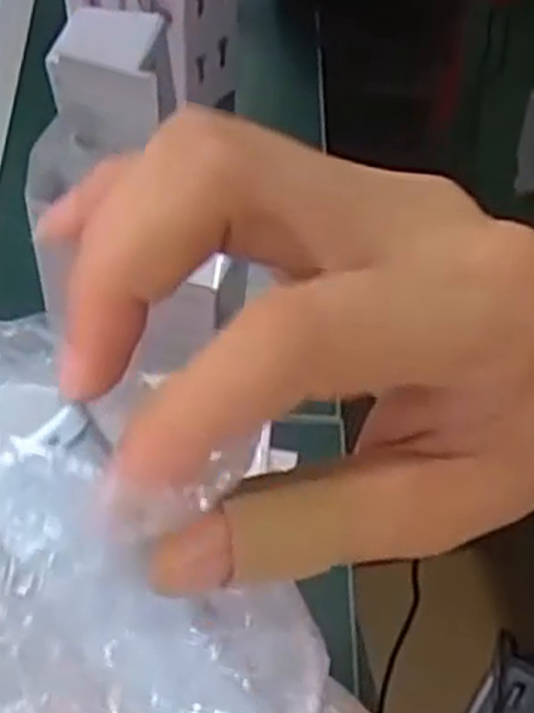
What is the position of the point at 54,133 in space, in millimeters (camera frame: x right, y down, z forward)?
(-136, -142, 617)

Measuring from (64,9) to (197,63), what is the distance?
0.135m

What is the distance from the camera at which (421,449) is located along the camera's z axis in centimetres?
19.2

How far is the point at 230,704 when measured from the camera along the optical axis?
0.616ft

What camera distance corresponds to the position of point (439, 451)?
19.1 centimetres

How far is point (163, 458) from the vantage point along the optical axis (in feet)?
0.524

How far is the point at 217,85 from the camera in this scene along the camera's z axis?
91.0cm

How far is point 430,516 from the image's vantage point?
19.1 cm

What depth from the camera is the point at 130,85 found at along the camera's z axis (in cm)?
61.2

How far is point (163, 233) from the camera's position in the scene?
6.35 inches

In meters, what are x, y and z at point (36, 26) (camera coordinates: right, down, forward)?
(-0.216, -0.309, 0.907)

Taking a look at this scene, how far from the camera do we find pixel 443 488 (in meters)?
0.190

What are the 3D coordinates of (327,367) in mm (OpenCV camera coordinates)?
(10, 2, 163)
